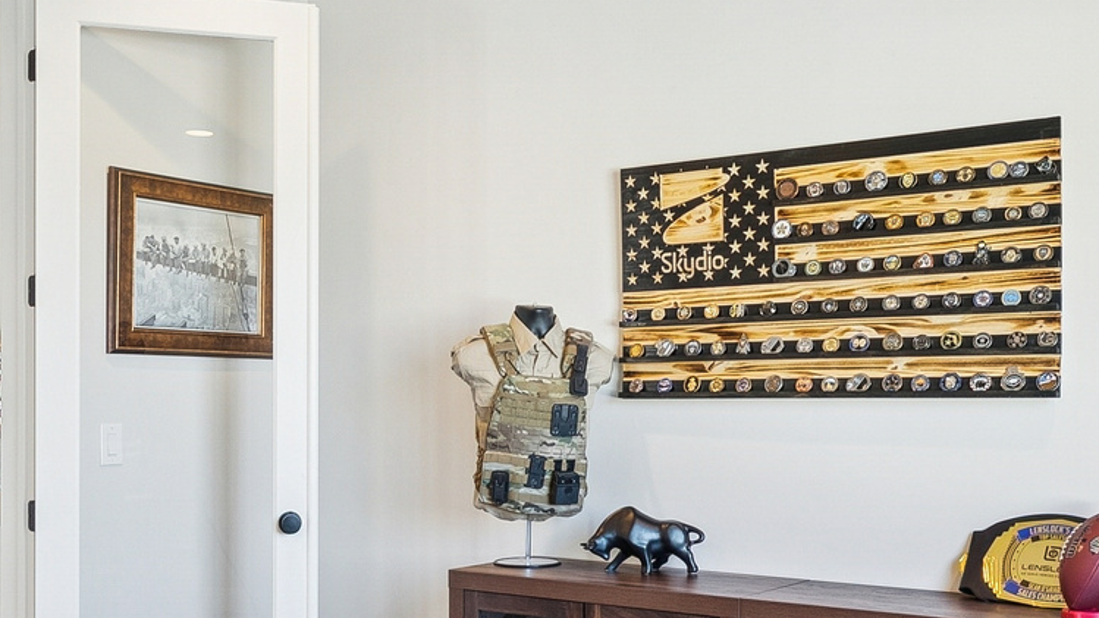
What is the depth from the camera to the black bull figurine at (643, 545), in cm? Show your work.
Edge pixels: (583, 546), (694, 556)
Actual size parallel to the image plane ≈ 30.7 cm
Size in pixels = sqrt((694 - 583)^2 + (556 - 546)^2) = 111 px
Focal length ≈ 1250 px
Depth = focal length * actual size / size in pixels = 1250 * 30.7 / 111 = 345.7 cm
